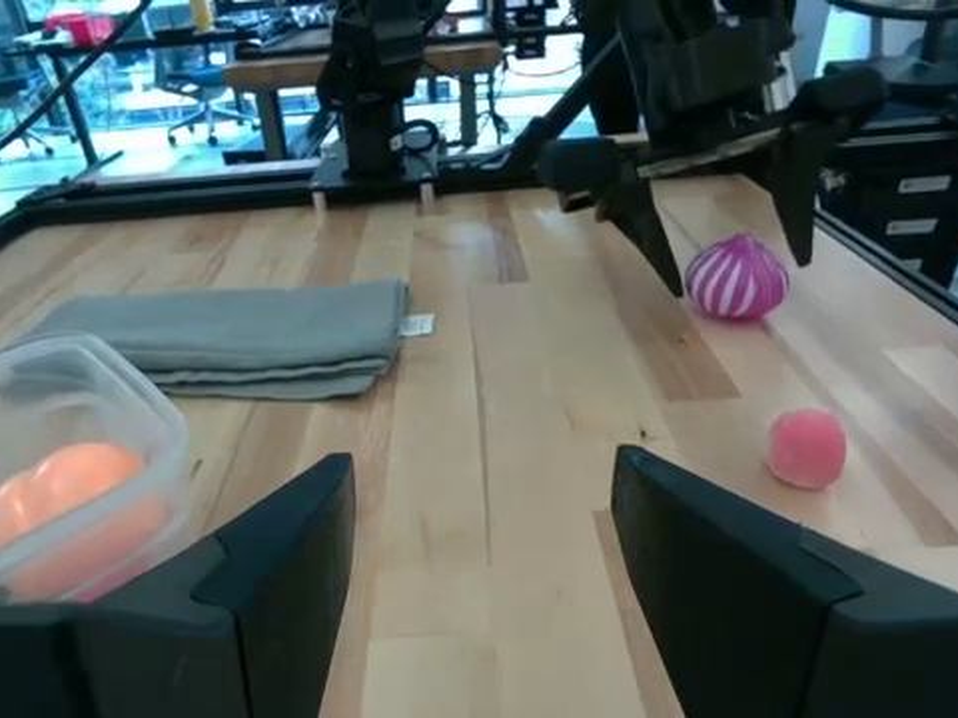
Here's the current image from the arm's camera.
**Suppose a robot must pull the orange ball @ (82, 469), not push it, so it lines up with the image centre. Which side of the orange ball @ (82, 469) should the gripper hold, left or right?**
right

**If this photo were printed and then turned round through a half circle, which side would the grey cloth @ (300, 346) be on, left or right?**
right

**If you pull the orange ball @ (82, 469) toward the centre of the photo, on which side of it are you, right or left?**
right

